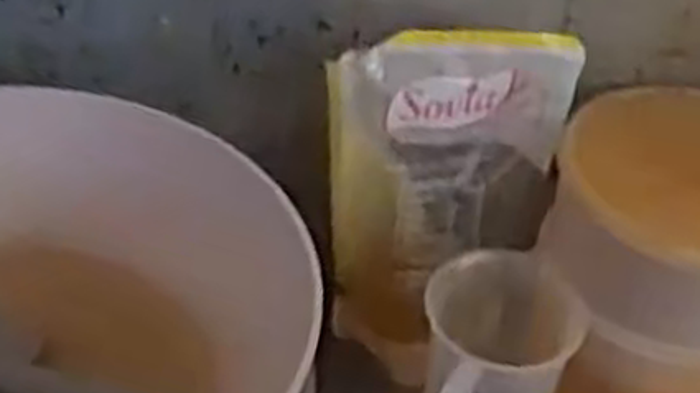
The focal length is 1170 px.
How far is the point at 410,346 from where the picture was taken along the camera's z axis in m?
0.805

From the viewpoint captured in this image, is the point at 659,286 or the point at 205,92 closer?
the point at 659,286

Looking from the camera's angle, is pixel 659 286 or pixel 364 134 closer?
pixel 659 286

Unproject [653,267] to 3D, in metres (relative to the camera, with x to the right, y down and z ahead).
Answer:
(0.163, 0.038, 0.628)

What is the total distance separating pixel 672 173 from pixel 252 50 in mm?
268

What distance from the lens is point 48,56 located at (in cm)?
72.8

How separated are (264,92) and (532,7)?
179mm

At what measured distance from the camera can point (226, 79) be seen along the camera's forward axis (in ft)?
2.452

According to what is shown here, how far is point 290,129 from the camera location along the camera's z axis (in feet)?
2.528

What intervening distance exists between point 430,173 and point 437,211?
3.2 cm

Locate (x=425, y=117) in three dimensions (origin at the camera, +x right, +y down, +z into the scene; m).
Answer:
(0.045, -0.047, 0.698)

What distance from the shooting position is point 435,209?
29.42 inches

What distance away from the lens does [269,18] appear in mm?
722

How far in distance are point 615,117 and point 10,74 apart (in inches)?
14.87

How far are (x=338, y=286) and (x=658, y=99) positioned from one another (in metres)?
0.248

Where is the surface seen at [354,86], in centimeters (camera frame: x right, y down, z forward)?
(0.3, -6.5, 69.2)

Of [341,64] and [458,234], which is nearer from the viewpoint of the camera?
[341,64]

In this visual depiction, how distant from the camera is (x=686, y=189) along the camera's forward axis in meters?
0.677

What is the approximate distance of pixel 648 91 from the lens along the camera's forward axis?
0.759 m

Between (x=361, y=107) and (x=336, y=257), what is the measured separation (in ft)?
0.422

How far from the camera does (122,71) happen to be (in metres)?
0.739
